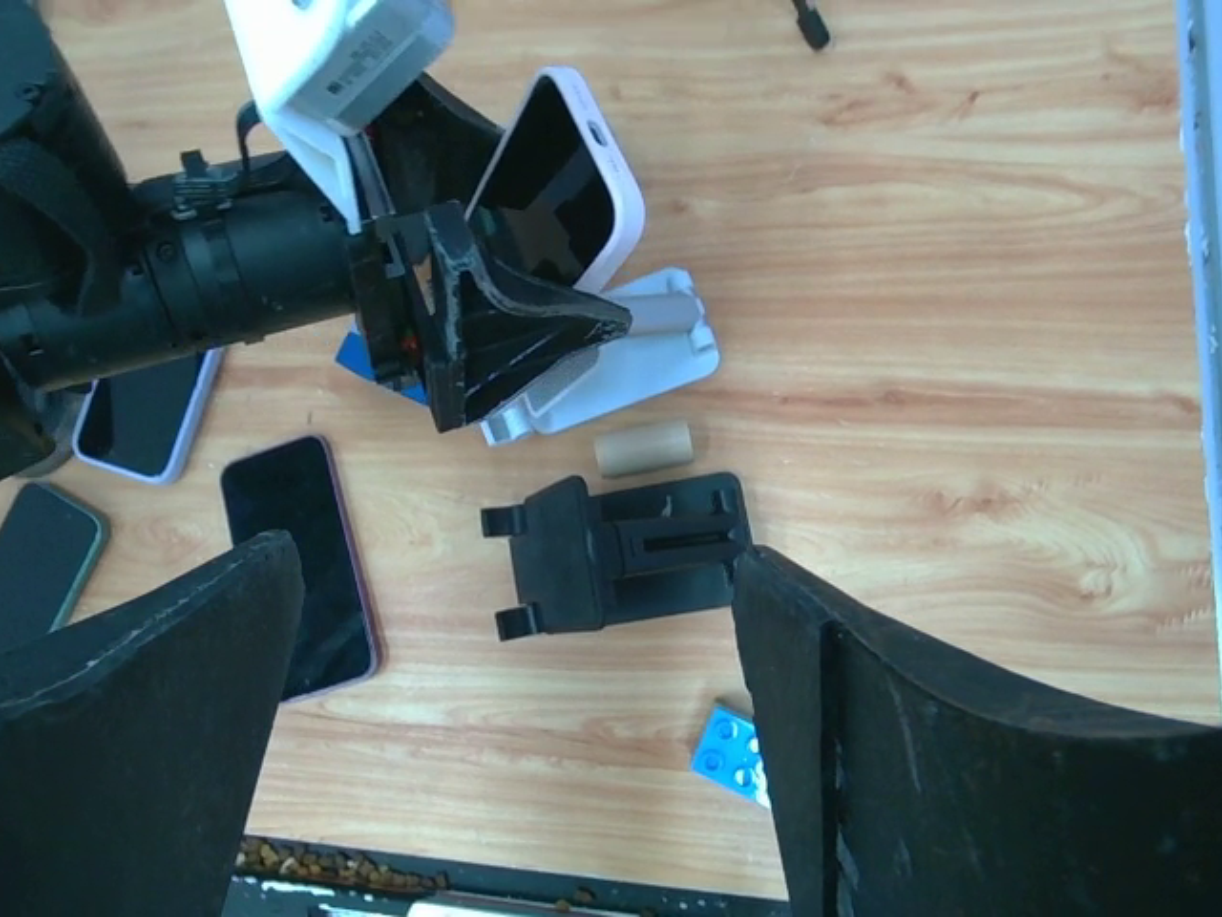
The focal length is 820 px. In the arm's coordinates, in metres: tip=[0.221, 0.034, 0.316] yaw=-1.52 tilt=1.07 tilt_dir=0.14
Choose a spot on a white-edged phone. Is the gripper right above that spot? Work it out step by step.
White-edged phone: at (562, 190)
Going straight down, the gripper lands at: (633, 589)
Error right in the image ≈ -0.009 m
Error up in the image ≈ 0.137 m
Image right, in the arm's axes = (cos(yaw), sin(yaw)) = (cos(-1.52), sin(-1.52)) = (0.051, -0.999)
Image up, in the arm's axes = (-sin(yaw), cos(yaw)) = (0.999, 0.051)
Move = error right × image right + error up × image up = -0.009 × (0.051, -0.999) + 0.137 × (0.999, 0.051) = (0.136, 0.016) m
Goal = tip + move = (0.221, 0.034) + (0.136, 0.016) = (0.357, 0.050) m
Distance to move = √(0.136² + 0.016²) = 0.137 m
Lined up (within 0.02 m)? 0.137 ≥ 0.02, so no
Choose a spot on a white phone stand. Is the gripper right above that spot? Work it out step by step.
White phone stand: at (663, 358)
Going straight down, the gripper lands at: (633, 589)
Error right in the image ≈ 0.019 m
Error up in the image ≈ 0.124 m
Image right, in the arm's axes = (cos(yaw), sin(yaw)) = (cos(-1.52), sin(-1.52)) = (0.051, -0.999)
Image up, in the arm's axes = (-sin(yaw), cos(yaw)) = (0.999, 0.051)
Move = error right × image right + error up × image up = 0.019 × (0.051, -0.999) + 0.124 × (0.999, 0.051) = (0.125, -0.013) m
Goal = tip + move = (0.221, 0.034) + (0.125, -0.013) = (0.346, 0.021) m
Distance to move = √(0.125² + (-0.013)²) = 0.126 m
Lined up (within 0.02 m)? 0.126 ≥ 0.02, so no
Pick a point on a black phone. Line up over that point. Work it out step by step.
Black phone: at (146, 402)
Going straight down, the gripper lands at: (633, 589)
Error right in the image ≈ -0.297 m
Error up in the image ≈ 0.116 m
Image right, in the arm's axes = (cos(yaw), sin(yaw)) = (cos(-1.52), sin(-1.52)) = (0.051, -0.999)
Image up, in the arm's axes = (-sin(yaw), cos(yaw)) = (0.999, 0.051)
Move = error right × image right + error up × image up = -0.297 × (0.051, -0.999) + 0.116 × (0.999, 0.051) = (0.101, 0.303) m
Goal = tip + move = (0.221, 0.034) + (0.101, 0.303) = (0.322, 0.337) m
Distance to move = √(0.101² + 0.303²) = 0.319 m
Lined up already (within 0.02 m)? 0.319 ≥ 0.02, so no
